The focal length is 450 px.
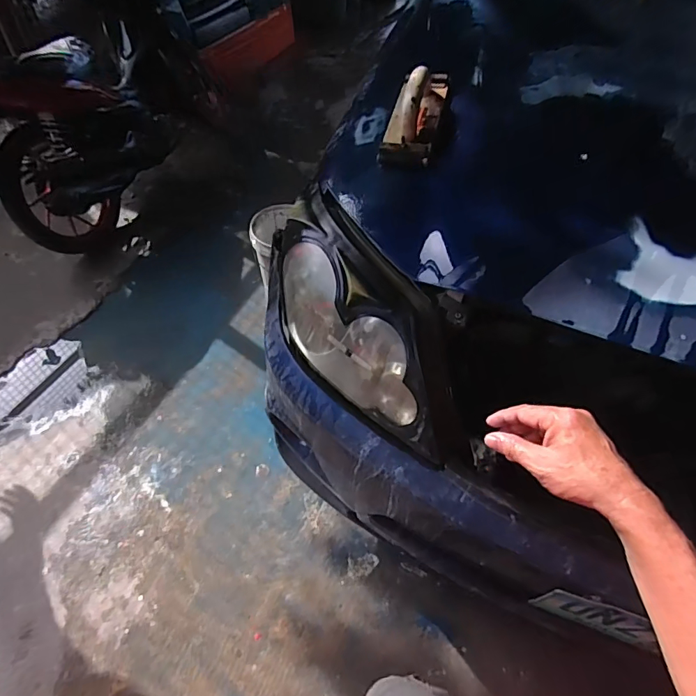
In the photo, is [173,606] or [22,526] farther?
[22,526]

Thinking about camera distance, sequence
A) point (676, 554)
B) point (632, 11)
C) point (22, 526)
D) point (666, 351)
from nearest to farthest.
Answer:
point (676, 554) → point (666, 351) → point (632, 11) → point (22, 526)

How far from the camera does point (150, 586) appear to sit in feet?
4.673

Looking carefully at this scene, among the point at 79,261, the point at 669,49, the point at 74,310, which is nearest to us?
the point at 669,49

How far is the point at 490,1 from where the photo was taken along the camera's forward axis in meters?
1.138

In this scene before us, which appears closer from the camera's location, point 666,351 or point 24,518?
point 666,351

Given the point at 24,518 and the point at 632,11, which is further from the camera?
the point at 24,518

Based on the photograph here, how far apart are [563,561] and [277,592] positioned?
1026mm

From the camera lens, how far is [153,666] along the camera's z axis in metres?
1.298

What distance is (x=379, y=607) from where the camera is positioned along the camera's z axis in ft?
4.611

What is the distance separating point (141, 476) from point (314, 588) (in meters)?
0.752

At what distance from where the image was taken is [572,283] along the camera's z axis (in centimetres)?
59.6

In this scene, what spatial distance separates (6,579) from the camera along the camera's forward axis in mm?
1424

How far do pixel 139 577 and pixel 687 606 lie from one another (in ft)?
5.015

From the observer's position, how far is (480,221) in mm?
672

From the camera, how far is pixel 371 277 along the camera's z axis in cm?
74.3

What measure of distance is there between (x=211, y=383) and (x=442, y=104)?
1.482 m

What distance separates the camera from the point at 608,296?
578mm

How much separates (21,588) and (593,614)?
1.584 meters

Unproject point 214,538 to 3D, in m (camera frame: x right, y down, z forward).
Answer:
(-0.450, 0.641, 1.530)

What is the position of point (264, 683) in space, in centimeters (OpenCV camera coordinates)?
(-23.4, 94.0, 127.2)

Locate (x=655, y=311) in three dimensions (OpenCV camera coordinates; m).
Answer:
(0.380, -0.045, 0.562)

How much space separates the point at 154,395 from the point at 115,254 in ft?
3.741
